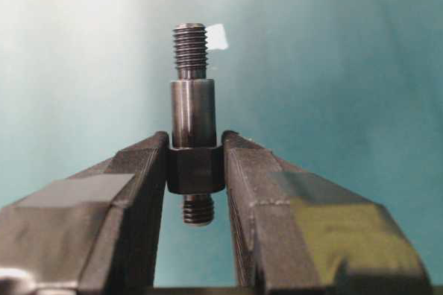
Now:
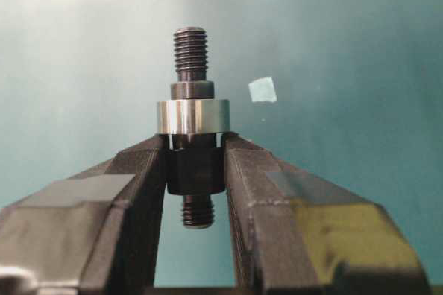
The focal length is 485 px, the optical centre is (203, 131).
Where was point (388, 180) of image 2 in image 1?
[336, 125]
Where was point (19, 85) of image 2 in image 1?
out of view
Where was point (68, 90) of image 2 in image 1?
[11, 47]
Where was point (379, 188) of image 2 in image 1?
[327, 133]
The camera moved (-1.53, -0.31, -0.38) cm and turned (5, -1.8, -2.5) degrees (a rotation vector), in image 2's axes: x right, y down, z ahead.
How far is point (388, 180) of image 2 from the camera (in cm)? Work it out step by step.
In image 1: (336, 125)
Lens distortion: small
Without the rotation = (336, 125) rotated by (-5, 1.8, 2.5) degrees = (352, 174)
Parallax in x = 352 - 388 = -36 px
Pixels from centre = 352 - 203 = 149 px
Depth = (focal length · move right - pixels from centre · move ahead) / parallax = (485 · (-1.53) - 149 · (-0.38)) / (-36) = (-742.05 - (-56.62)) / (-36) = -685.43 / (-36) = 19.0 cm
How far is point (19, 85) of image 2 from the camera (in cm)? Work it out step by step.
In image 1: out of view, so can't triangulate
Depth by eye ≈ 23.8 cm
